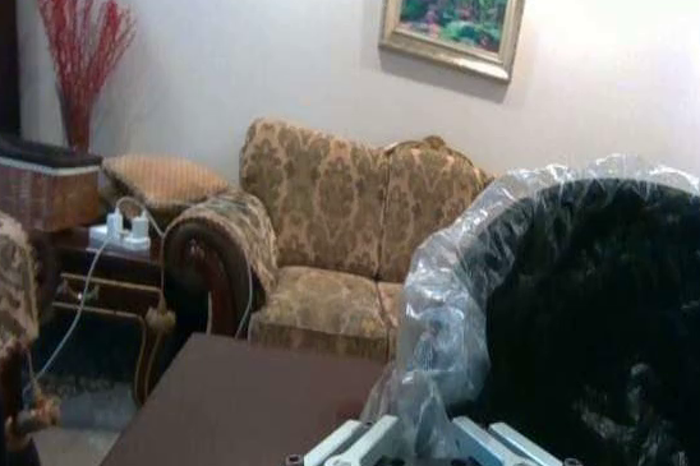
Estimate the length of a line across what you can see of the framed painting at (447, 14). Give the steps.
Actual size ≈ 79.0 cm
Edges: (385, 8), (519, 23)
Apparent size = √((519 − 385)² + (23 − 8)²) = 135 px
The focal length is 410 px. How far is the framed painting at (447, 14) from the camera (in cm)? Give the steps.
Distance from the camera = focal length × actual size ÷ apparent size = 410 × 79.0 ÷ 135 = 239.9 cm
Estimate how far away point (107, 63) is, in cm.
207.7
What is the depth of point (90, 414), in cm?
160.4
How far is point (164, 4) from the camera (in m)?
2.155
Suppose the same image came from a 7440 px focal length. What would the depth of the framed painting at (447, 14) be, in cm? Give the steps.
Distance from the camera = focal length × actual size ÷ apparent size = 7440 × 79.0 ÷ 135 = 4353.8 cm
